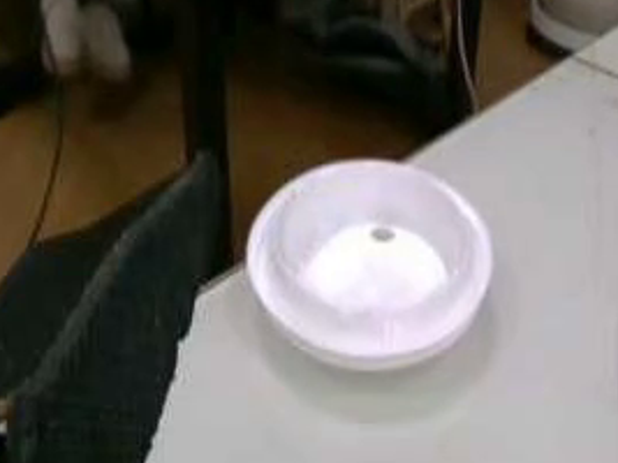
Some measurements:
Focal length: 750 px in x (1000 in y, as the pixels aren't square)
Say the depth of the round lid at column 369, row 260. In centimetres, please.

31.2

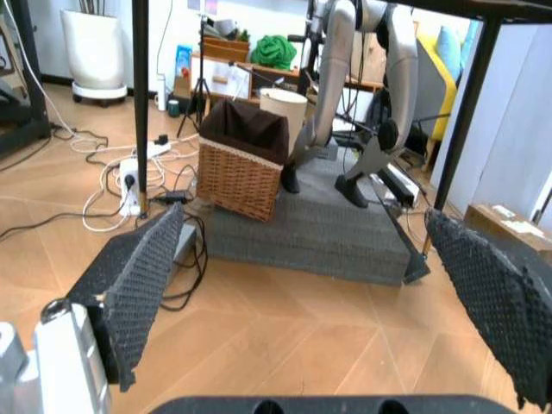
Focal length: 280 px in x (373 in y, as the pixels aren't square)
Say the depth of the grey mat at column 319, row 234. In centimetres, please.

105.6

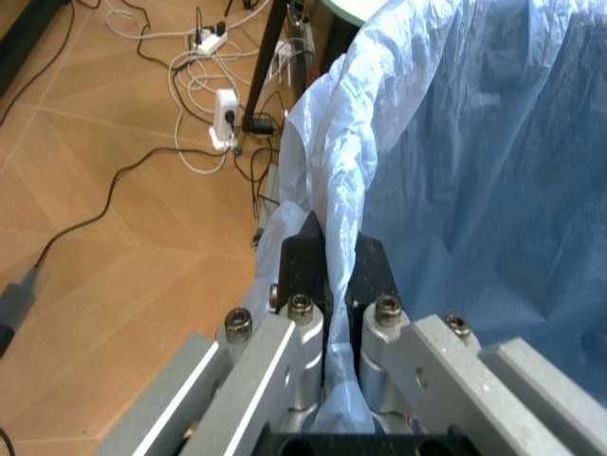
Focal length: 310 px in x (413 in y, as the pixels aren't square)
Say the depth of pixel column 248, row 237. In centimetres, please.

104.6

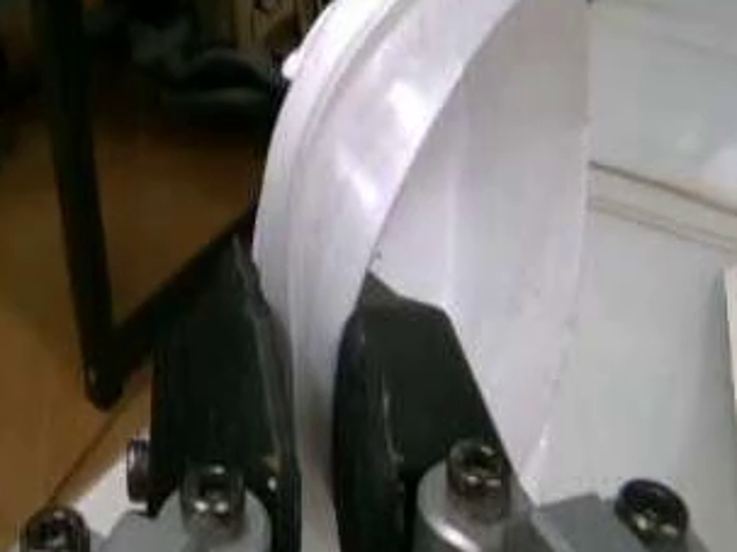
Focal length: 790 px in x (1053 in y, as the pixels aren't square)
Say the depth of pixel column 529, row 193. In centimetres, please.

19.2

